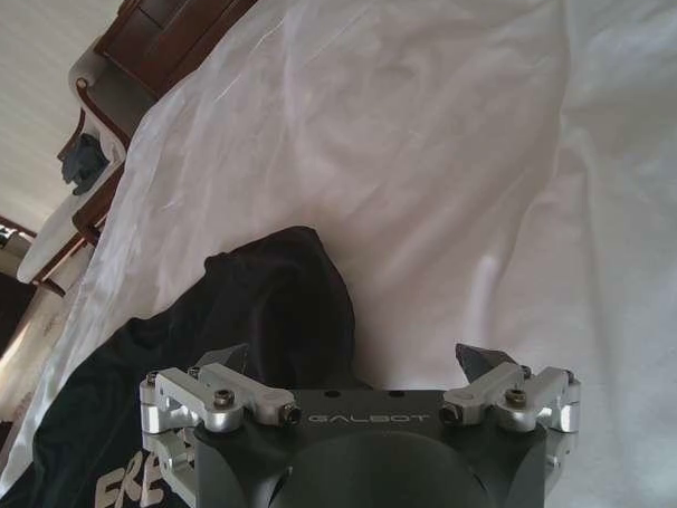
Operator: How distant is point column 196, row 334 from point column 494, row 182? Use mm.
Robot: 345
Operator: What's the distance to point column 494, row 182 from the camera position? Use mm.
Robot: 319
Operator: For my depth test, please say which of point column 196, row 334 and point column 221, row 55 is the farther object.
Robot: point column 221, row 55
